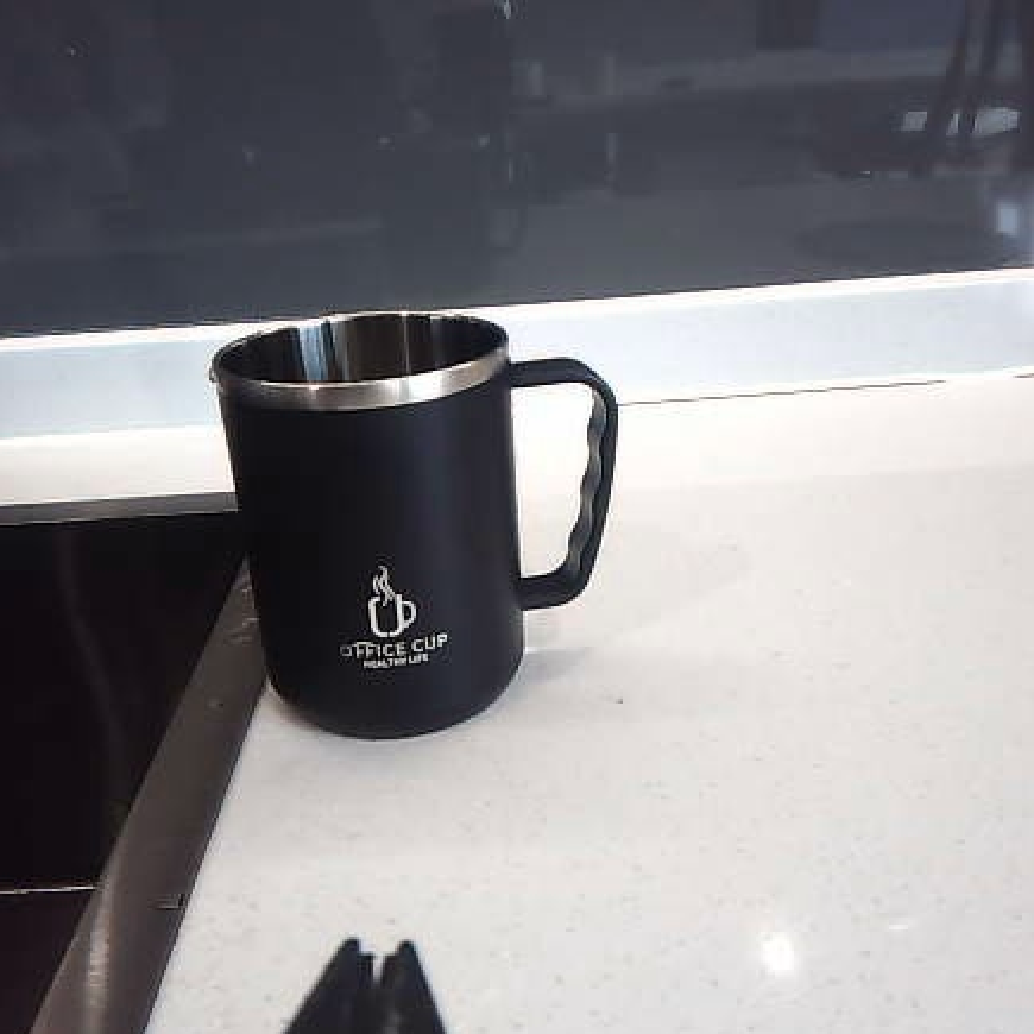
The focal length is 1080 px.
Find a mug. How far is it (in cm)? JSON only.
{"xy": [367, 426], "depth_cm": 27.7}
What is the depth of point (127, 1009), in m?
0.234
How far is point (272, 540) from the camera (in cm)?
30.2
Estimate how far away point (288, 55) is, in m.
0.542
